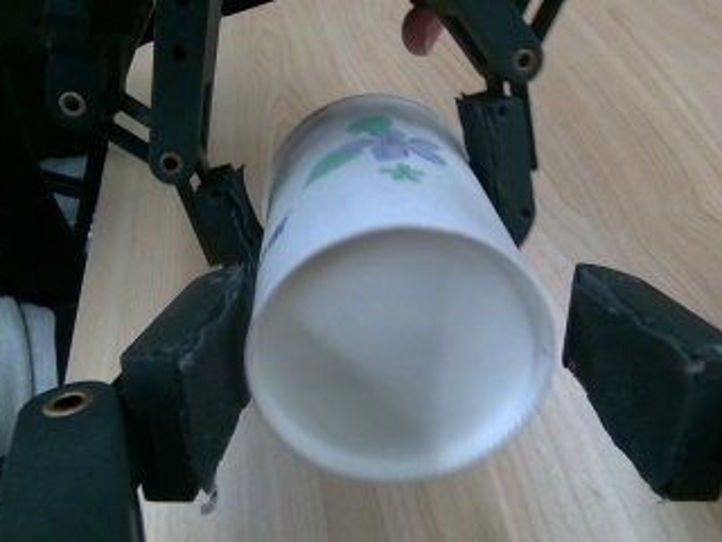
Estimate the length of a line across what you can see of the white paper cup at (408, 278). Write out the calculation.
Real size ≈ 4.5 cm
Opposite edges: (247, 370), (501, 226)
Size in the image = √((501 − 247)² + (370 − 226)²) = 292 px
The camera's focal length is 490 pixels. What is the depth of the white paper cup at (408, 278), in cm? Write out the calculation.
Depth = focal length × real size ÷ size in the image = 490 × 4.5 ÷ 292 = 7.6 cm
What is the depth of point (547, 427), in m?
0.176
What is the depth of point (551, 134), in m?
0.259
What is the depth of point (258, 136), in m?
0.310
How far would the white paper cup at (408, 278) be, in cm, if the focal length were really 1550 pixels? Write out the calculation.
Depth = focal length × real size ÷ size in the image = 1550 × 4.5 ÷ 292 = 23.9 cm
